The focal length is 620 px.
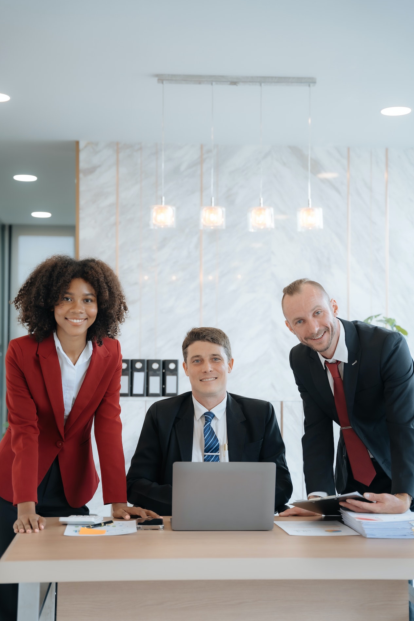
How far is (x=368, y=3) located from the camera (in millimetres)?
2817

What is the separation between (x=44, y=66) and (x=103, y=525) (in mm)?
2623

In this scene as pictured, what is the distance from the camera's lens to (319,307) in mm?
2287

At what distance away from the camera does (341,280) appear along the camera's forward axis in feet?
16.3

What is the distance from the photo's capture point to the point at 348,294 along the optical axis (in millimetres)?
4976

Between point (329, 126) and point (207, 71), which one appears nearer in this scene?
point (207, 71)

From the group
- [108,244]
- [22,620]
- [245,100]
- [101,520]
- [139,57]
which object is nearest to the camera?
[22,620]

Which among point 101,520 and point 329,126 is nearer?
point 101,520

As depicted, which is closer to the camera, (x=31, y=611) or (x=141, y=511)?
(x=31, y=611)

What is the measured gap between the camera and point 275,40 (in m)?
3.18

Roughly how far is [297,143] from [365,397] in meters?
3.02

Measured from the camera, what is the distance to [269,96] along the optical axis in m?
3.90

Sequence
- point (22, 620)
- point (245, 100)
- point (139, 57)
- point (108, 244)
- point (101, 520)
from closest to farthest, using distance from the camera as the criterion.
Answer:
point (22, 620)
point (101, 520)
point (139, 57)
point (245, 100)
point (108, 244)

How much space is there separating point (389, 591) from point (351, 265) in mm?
3464

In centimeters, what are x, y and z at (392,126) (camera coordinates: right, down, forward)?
(134, -133, 446)

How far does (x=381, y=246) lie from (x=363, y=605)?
3.65m

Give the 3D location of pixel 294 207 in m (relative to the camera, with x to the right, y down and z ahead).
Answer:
(0.71, -0.83, 4.96)

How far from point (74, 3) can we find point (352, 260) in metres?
2.99

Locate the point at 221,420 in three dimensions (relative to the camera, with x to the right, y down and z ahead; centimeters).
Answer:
(6, 45, 249)

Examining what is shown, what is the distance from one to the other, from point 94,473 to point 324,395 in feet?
3.20

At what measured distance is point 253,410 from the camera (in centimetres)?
252

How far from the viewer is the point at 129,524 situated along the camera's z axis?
78.7 inches

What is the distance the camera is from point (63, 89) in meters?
3.82
